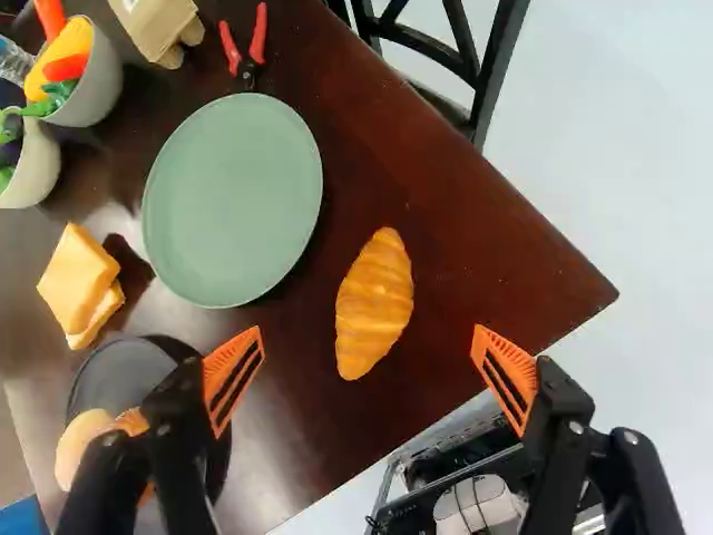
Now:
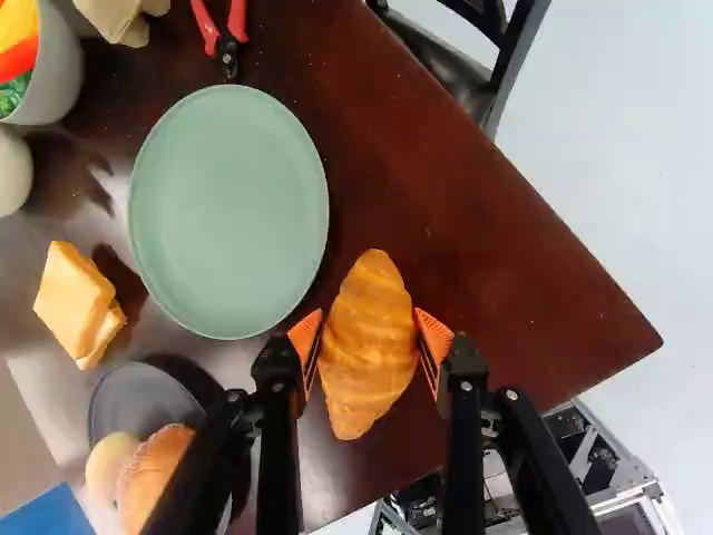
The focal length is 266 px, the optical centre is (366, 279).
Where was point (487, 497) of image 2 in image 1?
[480, 526]
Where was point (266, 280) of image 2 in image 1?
[263, 254]
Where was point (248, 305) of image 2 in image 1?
[244, 278]
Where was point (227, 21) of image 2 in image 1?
[249, 48]
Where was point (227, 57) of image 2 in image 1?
[247, 74]
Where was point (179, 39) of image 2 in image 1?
[208, 64]
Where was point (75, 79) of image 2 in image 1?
[113, 92]
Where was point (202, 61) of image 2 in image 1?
[224, 84]
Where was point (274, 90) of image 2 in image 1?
[283, 100]
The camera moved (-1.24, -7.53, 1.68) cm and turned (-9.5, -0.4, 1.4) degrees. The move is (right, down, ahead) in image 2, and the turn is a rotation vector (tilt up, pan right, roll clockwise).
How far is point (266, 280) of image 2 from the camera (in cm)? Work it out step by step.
Same point in image 1: (263, 254)
Lens distortion: small
Without the rotation = (263, 254) rotated by (9.5, 0.4, -1.4) degrees = (261, 211)
Disparity in y = 211 - 280 = -69 px
Pixels from centre = 211 - 279 = -68 px
Depth = (focal length * move down - pixels from centre * move ahead) / disparity = (266 * (-7.53) - (-68) * 1.68) / (-69) = (-2002.98 - (-114.24)) / (-69) = -1888.74 / (-69) = 27.4 cm
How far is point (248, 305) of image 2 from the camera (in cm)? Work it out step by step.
Same point in image 1: (244, 278)
Lens distortion: small
Without the rotation = (244, 278) rotated by (9.5, 0.4, -1.4) degrees = (244, 237)
Disparity in y = 237 - 305 = -68 px
Pixels from centre = 237 - 279 = -42 px
Depth = (focal length * move down - pixels from centre * move ahead) / disparity = (266 * (-7.53) - (-42) * 1.68) / (-68) = (-2002.98 - (-70.56)) / (-68) = -1932.42 / (-68) = 28.4 cm
